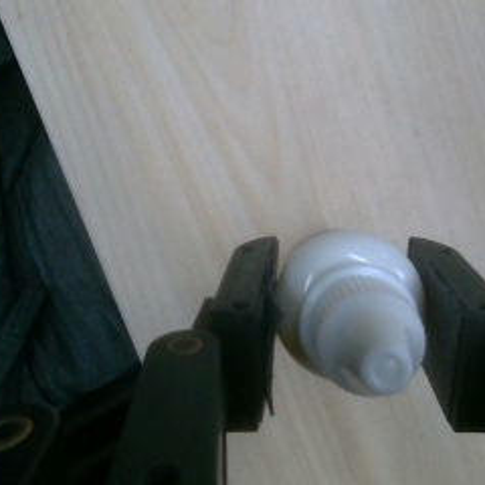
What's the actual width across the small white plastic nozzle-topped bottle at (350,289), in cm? I'd say 2.7 cm.
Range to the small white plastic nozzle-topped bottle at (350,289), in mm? It's roughly 77 mm from the lens.
